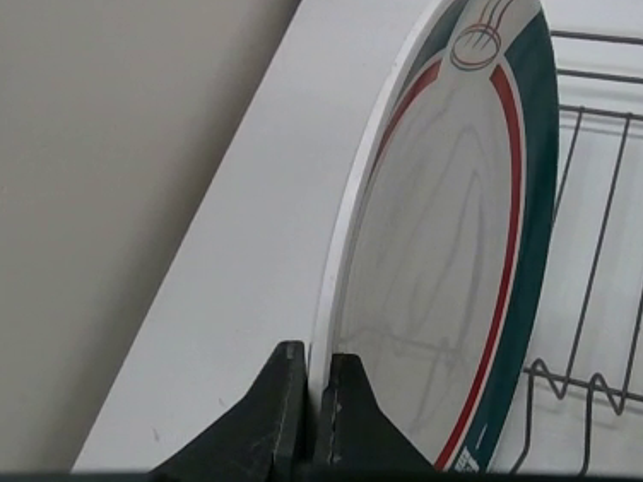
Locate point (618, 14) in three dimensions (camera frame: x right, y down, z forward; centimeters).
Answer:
(22.5, -17.2, 51.1)

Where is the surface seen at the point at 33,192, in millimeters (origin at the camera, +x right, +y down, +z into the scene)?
(-167, -28, 399)

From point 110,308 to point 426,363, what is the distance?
0.324 m

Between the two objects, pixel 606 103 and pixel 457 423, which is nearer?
pixel 457 423

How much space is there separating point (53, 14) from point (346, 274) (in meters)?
0.338

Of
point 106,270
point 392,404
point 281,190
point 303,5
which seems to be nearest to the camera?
point 392,404

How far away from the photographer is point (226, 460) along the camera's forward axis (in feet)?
0.272

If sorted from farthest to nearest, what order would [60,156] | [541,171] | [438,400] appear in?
1. [60,156]
2. [541,171]
3. [438,400]

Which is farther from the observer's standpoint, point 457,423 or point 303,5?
point 303,5

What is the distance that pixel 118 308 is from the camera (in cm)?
48.3

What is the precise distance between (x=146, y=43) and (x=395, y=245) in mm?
344

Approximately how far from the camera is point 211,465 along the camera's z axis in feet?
0.266

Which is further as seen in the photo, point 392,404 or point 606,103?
point 606,103

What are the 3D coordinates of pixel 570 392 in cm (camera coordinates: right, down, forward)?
(14.5, 8.8, 38.0)

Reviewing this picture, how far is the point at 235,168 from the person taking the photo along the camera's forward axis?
53.1cm

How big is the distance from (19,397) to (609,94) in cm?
44.4

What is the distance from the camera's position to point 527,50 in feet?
0.663

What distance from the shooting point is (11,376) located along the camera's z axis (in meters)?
0.404

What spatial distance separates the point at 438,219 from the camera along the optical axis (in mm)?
196

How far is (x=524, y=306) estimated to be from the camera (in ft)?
0.836

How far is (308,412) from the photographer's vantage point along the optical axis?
118 millimetres

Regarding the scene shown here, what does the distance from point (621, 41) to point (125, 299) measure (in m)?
0.409

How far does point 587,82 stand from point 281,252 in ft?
0.830
